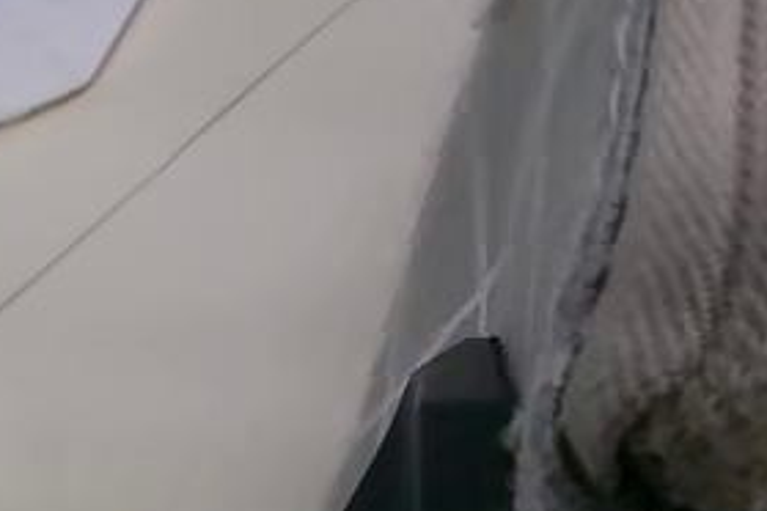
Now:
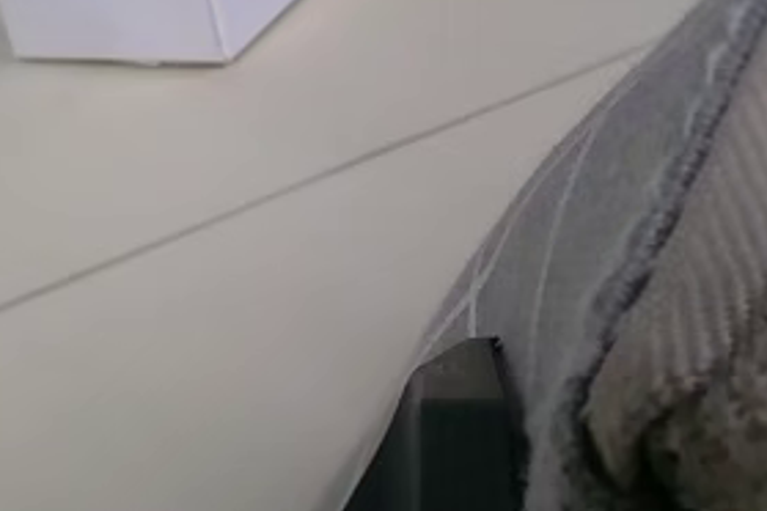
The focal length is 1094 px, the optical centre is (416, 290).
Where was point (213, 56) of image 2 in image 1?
[73, 85]
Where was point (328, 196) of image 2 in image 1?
[202, 156]
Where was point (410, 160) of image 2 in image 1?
[264, 99]
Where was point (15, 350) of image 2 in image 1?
out of view
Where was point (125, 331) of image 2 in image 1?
[60, 332]
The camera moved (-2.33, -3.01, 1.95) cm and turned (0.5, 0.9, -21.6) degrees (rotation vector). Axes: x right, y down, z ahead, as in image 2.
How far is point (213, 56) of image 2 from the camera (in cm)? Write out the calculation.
Match in image 1: (73, 85)
Lens distortion: small
With the camera's turn undone = (73, 85) rotated by (-0.5, -0.9, 21.6) degrees = (153, -21)
Parallax in y = -21 - 56 = -77 px
Pixels from centre = -21 - 290 = -311 px
Depth = (focal length * move down - pixels from centre * move ahead) / parallax = (1094 * (-3.01) - (-311) * 1.95) / (-77) = (-3292.94 - (-606.45)) / (-77) = -2686.49 / (-77) = 34.9 cm
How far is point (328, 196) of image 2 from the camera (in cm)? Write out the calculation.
Match in image 1: (202, 156)
Lens distortion: small
With the camera's turn undone = (202, 156) rotated by (-0.5, -0.9, 21.6) degrees = (248, 92)
Parallax in y = 92 - 196 = -104 px
Pixels from centre = 92 - 290 = -198 px
Depth = (focal length * move down - pixels from centre * move ahead) / parallax = (1094 * (-3.01) - (-198) * 1.95) / (-104) = (-3292.94 - (-386.1)) / (-104) = -2906.84 / (-104) = 28.0 cm
